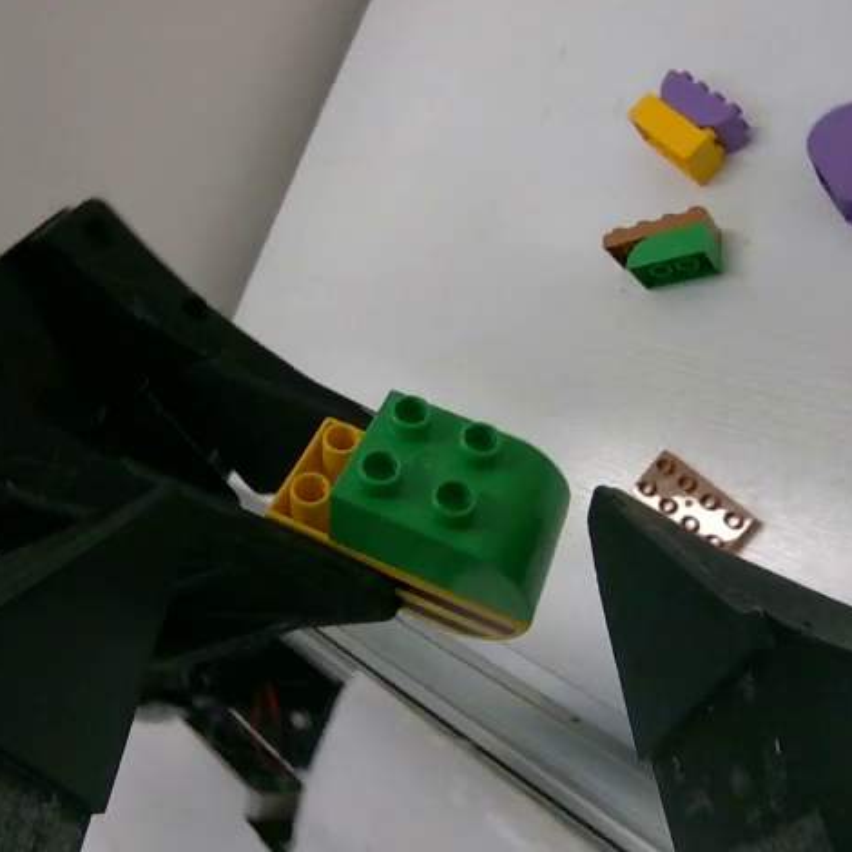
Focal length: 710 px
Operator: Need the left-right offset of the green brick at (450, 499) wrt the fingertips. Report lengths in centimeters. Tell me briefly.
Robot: Around 1.4 centimeters right.
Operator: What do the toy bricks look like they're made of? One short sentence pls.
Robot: They look like they're made of plastic.
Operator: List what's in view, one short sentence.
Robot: Black gripper fingers, several colourful toy bricks, a white tabletop, a metal rail along its edge and some red wiring.
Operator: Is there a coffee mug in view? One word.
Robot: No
